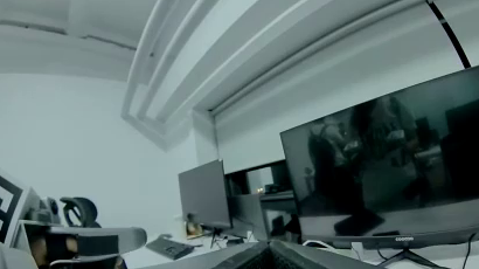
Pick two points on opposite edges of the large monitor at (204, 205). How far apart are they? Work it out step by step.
Real size: about 35.7 cm
Edges: (199, 168), (208, 227)
Size in pixels = sqrt((208 - 199)^2 + (227 - 168)^2) = 60 px
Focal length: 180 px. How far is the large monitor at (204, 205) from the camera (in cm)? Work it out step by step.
Depth = focal length * real size / size in pixels = 180 * 35.7 / 60 = 107.1 cm
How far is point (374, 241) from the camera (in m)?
0.397
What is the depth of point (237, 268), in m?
0.075
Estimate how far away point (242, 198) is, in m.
0.908
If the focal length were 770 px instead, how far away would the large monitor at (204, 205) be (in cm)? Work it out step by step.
Depth = focal length * real size / size in pixels = 770 * 35.7 / 60 = 458.2 cm
